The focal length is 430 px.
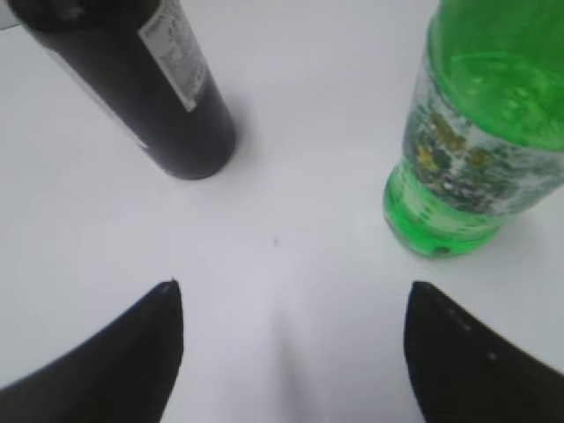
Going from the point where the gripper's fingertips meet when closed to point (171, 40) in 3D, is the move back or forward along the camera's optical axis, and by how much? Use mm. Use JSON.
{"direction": "forward", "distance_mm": 42}

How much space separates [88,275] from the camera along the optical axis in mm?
245

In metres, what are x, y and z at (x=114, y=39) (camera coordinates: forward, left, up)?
(0.143, 0.056, 0.052)

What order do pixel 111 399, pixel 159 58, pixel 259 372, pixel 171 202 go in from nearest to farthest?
pixel 111 399, pixel 159 58, pixel 259 372, pixel 171 202

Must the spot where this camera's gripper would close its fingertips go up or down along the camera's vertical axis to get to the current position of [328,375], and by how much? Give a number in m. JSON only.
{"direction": "down", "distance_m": 0.056}

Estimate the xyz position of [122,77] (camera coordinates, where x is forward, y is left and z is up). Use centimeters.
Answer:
(15.7, 5.9, 4.4)

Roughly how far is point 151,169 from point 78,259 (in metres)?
0.065

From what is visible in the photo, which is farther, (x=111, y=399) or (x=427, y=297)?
(x=427, y=297)

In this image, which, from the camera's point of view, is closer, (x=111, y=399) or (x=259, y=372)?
(x=111, y=399)

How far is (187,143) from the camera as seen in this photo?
216mm

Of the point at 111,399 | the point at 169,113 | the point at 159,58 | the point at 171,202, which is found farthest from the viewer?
the point at 171,202

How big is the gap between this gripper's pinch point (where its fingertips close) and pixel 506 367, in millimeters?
57

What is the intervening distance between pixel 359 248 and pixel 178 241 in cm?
10.2

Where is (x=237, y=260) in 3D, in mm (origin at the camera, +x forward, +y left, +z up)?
(240, 26, -34)

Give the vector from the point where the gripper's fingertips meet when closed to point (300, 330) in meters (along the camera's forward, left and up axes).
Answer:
(0.104, -0.006, -0.036)

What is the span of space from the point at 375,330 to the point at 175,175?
142 mm

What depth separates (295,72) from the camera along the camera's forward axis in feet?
0.910

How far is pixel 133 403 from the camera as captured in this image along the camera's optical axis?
0.088 meters

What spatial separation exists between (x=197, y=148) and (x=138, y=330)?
0.475 feet

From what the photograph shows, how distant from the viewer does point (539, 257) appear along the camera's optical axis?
0.225 m

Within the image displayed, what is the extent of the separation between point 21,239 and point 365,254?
0.199m

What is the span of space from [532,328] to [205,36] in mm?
259

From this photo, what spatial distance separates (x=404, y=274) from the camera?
0.229m

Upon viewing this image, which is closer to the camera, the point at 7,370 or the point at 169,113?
the point at 169,113

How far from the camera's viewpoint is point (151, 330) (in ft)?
0.314

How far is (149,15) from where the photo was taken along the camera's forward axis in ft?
0.482

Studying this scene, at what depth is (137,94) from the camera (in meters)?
0.169
